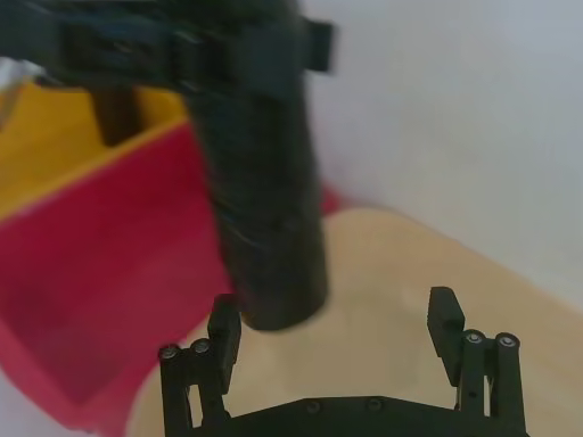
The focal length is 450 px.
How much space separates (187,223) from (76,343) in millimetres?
140

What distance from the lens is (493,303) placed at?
1.069 ft

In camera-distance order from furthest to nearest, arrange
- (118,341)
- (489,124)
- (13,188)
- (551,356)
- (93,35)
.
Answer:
(13,188) → (118,341) → (551,356) → (489,124) → (93,35)

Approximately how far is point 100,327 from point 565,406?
35.3 centimetres

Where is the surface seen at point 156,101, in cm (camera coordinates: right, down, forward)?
(-14.5, -12.6, 49.0)

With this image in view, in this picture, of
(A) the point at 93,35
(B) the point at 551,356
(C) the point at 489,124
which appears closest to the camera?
(A) the point at 93,35

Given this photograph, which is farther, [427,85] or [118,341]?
[118,341]

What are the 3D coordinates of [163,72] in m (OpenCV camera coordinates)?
(-0.037, -0.042, 0.131)

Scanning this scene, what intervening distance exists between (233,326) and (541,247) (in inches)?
8.79

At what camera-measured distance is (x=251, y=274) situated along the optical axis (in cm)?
18.1

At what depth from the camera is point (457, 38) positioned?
251mm

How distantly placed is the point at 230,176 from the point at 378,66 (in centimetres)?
18.7

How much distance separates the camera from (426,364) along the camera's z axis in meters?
0.342

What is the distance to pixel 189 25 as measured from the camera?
13.0 centimetres

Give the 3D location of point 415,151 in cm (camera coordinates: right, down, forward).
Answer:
(8.9, -4.8, 31.8)

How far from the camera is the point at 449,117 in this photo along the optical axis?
28.4 cm

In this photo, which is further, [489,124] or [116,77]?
[489,124]

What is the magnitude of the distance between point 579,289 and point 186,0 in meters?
0.285

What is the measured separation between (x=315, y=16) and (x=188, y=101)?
0.207 meters

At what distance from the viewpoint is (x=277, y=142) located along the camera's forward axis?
14.9 centimetres

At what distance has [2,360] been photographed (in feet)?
0.881

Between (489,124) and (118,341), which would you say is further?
(118,341)

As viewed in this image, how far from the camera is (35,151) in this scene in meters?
0.499
